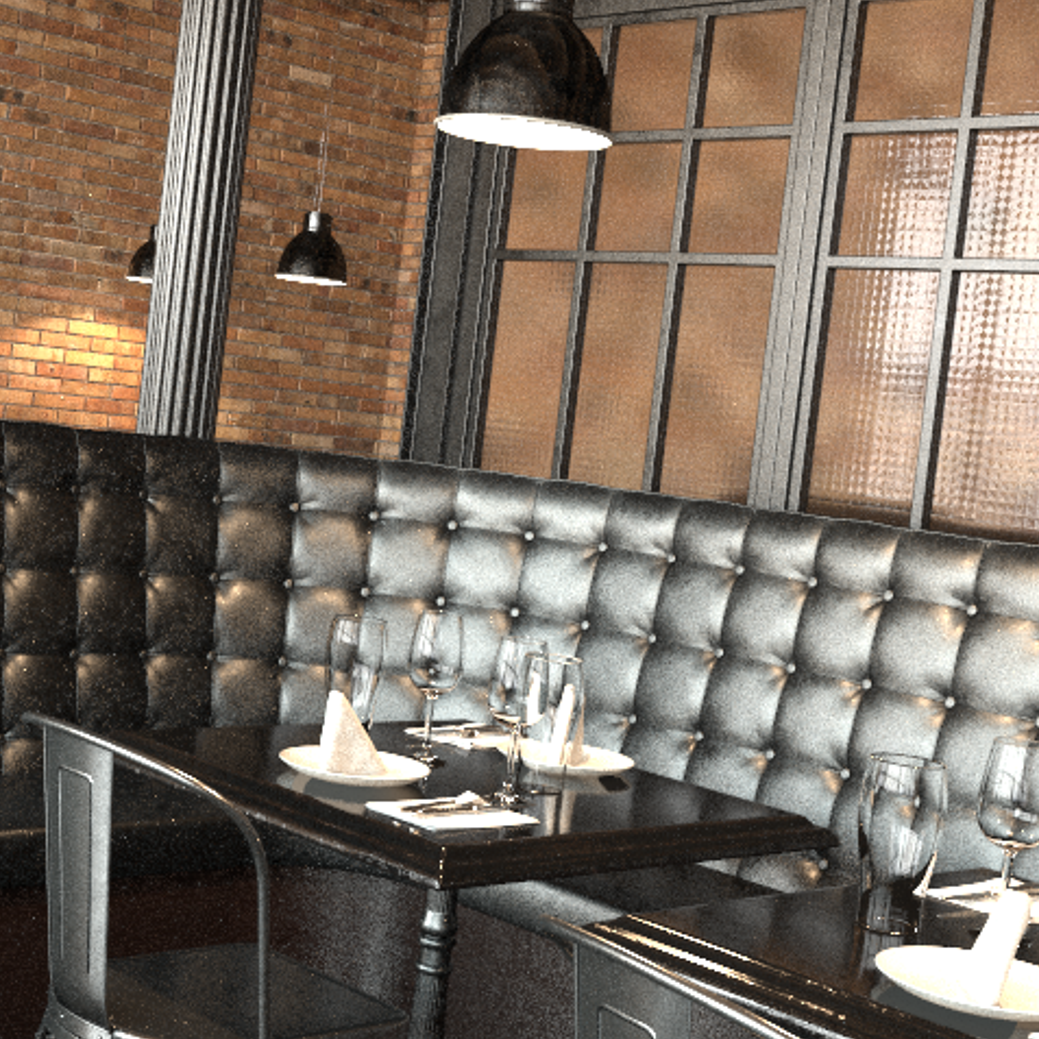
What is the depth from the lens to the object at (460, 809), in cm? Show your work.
Edge pixels: (366, 806), (536, 820)
True size across the line of sight ~ 24.4 cm
Apparent size = sqrt((536 - 366)**2 + (820 - 806)**2) = 171 px
Focal length ~ 1930 px
Distance = focal length * true size / apparent size = 1930 * 24.4 / 171 = 275.4 cm
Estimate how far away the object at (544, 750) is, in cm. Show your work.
Edge pixels: (496, 742), (634, 762)
True size across the line of sight ~ 23.4 cm
Apparent size = sqrt((634 - 496)**2 + (762 - 742)**2) = 139 px
Distance = focal length * true size / apparent size = 1930 * 23.4 / 139 = 324.9 cm
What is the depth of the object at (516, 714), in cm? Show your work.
Edge pixels: (540, 644), (509, 806)
True size across the line of sight ~ 24.7 cm
Apparent size = sqrt((540 - 509)**2 + (806 - 644)**2) = 165 px
Distance = focal length * true size / apparent size = 1930 * 24.7 / 165 = 288.9 cm
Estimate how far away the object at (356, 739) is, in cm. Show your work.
Edge pixels: (328, 693), (426, 777)
True size across the line of sight ~ 19.9 cm
Apparent size = sqrt((426 - 328)**2 + (777 - 693)**2) = 129 px
Distance = focal length * true size / apparent size = 1930 * 19.9 / 129 = 297.7 cm
